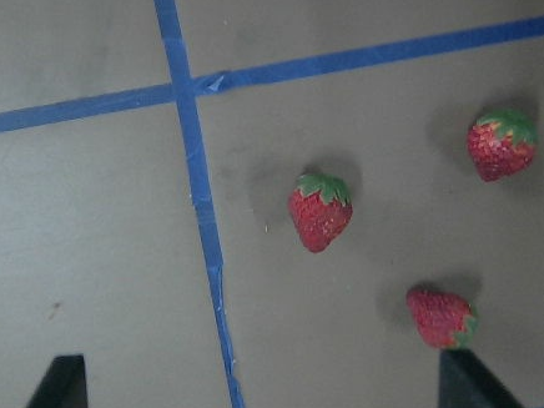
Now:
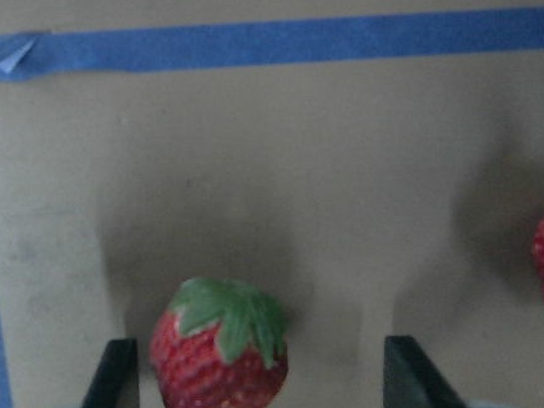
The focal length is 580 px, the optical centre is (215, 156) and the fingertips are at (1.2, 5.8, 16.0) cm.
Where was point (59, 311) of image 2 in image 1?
[240, 198]
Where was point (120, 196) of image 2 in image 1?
[266, 141]
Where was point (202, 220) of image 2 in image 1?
[305, 148]
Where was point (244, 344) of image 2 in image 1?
[332, 196]
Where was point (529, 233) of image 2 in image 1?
[464, 138]
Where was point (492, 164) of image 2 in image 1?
[442, 107]
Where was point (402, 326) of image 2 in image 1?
[406, 189]
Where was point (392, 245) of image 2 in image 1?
[397, 150]
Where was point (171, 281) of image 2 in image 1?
[293, 178]
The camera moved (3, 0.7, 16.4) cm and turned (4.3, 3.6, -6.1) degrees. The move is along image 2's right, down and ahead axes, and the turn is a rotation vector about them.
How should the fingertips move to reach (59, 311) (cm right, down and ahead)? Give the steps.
Match in image 1: (240, 198)
Lens distortion: small
With the camera's turn undone = (240, 198) rotated by (-4.3, -3.6, 6.1) degrees = (197, 242)
Shift in x = 197 - 59 = 138 px
Pixels from centre = 197 - 215 = -18 px
Depth = (focal length · move right - pixels from centre · move ahead) / shift = (580 · 3 - (-18) · 16.4) / 138 = (1740 - (-295.2)) / 138 = 2035.2 / 138 = 14.7 cm
Right of the camera = (x - centre x) · depth / focal length = (59 - 215) · 14.7 / 580 = -4.0 cm
Down from the camera = (y - centre y) · depth / focal length = (311 - 156) · 14.7 / 580 = 3.9 cm
Offset = (right, down, depth) - fingertips = (-4.0, 3.9, 14.7) - (1.2, 5.8, 16.0) = (-5.2, -1.9, -1.3) cm
Between the fingers? no
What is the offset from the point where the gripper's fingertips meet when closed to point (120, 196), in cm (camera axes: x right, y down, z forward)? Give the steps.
Match in image 1: (266, 141)
Lens distortion: small
With the camera's turn undone = (266, 141) rotated by (-4.3, -3.6, 6.1) degrees = (229, 188)
Shift in x = 229 - 120 = 109 px
Pixels from centre = 229 - 215 = 14 px
Depth = (focal length · move right - pixels from centre · move ahead) / shift = (580 · 3 - 14 · 16.4) / 109 = (1740 - 229.6) / 109 = 1510.4 / 109 = 13.9 cm
Right of the camera = (x - centre x) · depth / focal length = (120 - 215) · 13.9 / 580 = -2.3 cm
Down from the camera = (y - centre y) · depth / focal length = (196 - 156) · 13.9 / 580 = 1.0 cm
Offset = (right, down, depth) - fingertips = (-2.3, 1.0, 13.9) - (1.2, 5.8, 16.0) = (-3.5, -4.8, -2.1) cm
Between the fingers? no
